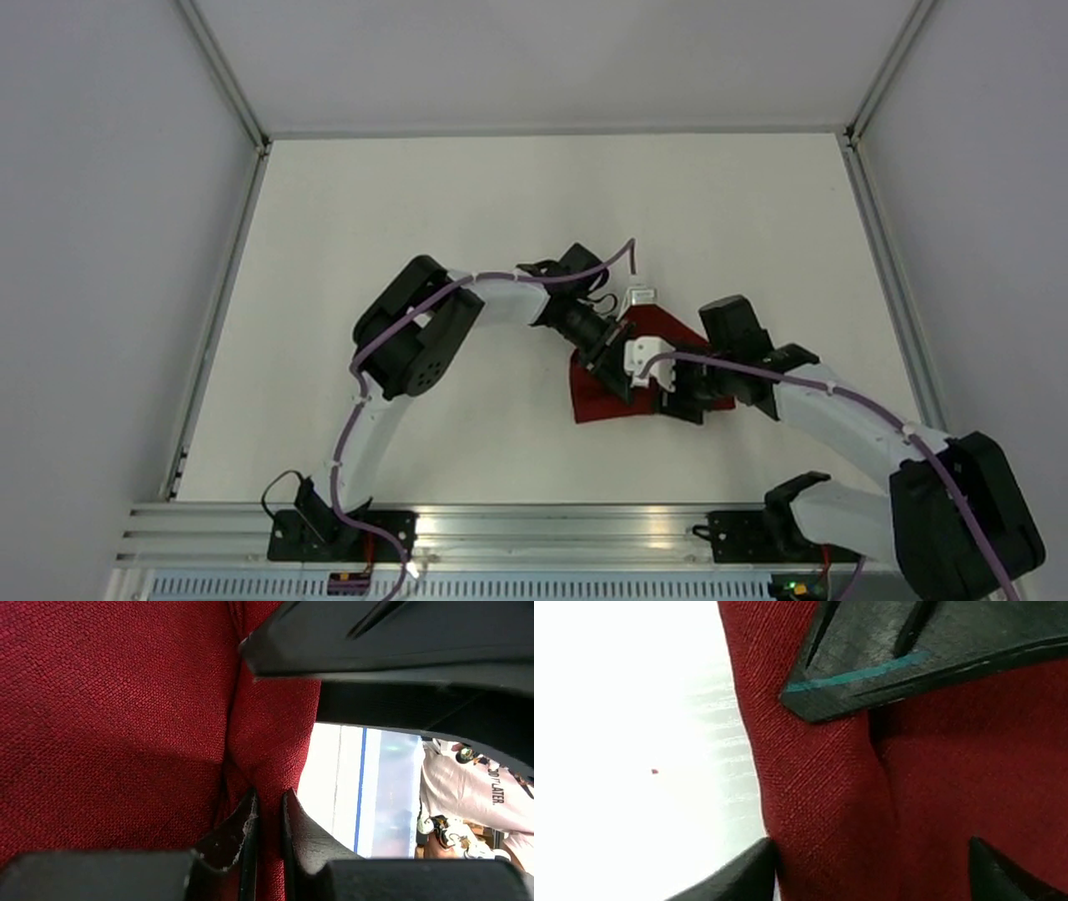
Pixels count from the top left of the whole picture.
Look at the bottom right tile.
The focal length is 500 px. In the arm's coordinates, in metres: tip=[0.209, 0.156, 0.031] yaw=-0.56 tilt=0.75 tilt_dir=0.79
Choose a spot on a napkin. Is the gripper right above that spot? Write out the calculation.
Napkin: at (828, 855)
Spot straight below the gripper: (869, 849)
Error right in the picture ≈ -0.013 m
Error up in the picture ≈ 0.000 m
Picture right, in the arm's axes = (cos(yaw), sin(yaw)) = (cos(-0.56), sin(-0.56)) = (0.847, -0.531)
Picture up, in the arm's axes = (-sin(yaw), cos(yaw)) = (0.531, 0.847)
Move = error right × picture right + error up × picture up = -0.013 × (0.847, -0.531) + 0.000 × (0.531, 0.847) = (-0.011, 0.007) m
Target = tip + move = (0.209, 0.156) + (-0.011, 0.007) = (0.198, 0.163) m
Distance to move = √((-0.011)² + 0.007²) = 0.013 m
Lined up (within 0.02 m)? 0.013 < 0.02, so yes
